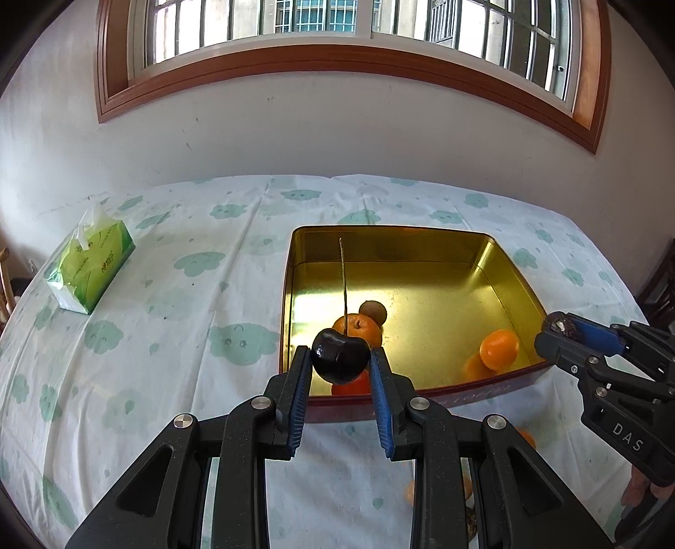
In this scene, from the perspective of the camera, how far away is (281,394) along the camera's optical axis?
81mm

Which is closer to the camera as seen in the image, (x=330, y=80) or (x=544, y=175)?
(x=330, y=80)

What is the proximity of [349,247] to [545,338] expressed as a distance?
0.212 m

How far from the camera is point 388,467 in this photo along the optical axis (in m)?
0.148

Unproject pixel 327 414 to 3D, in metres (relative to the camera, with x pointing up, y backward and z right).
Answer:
(-0.086, -0.158, -0.008)

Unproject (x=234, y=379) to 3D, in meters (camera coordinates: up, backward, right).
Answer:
(-0.077, -0.190, -0.085)

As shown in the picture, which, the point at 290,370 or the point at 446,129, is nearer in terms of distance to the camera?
the point at 290,370

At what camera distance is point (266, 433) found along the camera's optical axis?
0.214 ft

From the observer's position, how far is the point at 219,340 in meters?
0.214

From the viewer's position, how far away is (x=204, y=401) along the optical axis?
0.172 m

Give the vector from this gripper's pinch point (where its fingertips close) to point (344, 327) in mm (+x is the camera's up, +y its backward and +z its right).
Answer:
(4, -59, 4)

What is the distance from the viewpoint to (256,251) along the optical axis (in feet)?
1.006

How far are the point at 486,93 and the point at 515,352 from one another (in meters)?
0.602

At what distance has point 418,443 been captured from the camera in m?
0.062

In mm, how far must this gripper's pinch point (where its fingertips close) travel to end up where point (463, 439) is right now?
80

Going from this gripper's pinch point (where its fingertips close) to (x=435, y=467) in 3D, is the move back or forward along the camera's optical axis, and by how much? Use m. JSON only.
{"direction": "back", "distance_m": 0.082}

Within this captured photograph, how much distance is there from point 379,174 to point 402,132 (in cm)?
12.2

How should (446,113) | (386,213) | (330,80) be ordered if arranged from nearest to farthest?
1. (386,213)
2. (330,80)
3. (446,113)

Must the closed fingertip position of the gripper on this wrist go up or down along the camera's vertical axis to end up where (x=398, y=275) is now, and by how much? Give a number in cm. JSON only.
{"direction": "up", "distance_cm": 4.6}

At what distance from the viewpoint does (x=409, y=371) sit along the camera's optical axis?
0.205 metres

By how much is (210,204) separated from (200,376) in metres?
0.316

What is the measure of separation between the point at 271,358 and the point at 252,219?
230mm

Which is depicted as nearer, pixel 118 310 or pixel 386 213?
pixel 118 310

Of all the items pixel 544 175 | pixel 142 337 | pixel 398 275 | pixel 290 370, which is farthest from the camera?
pixel 544 175

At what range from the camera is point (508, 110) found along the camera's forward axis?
44.2 centimetres

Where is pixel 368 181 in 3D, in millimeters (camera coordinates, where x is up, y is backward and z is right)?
(194, -457, 55)

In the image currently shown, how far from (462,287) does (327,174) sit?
45.4cm
